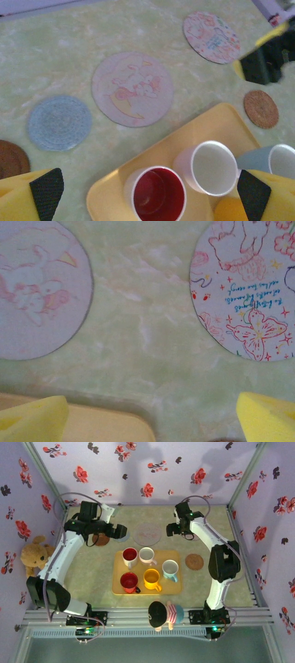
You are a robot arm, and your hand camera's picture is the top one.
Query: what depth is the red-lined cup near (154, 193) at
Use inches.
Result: 12.9 in
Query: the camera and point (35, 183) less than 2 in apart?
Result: no
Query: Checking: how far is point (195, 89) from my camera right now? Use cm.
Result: 44.0 cm
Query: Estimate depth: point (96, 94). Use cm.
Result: 36.9 cm
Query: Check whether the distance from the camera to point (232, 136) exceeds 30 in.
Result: no
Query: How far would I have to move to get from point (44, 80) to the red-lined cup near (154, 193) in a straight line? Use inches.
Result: 11.8 in
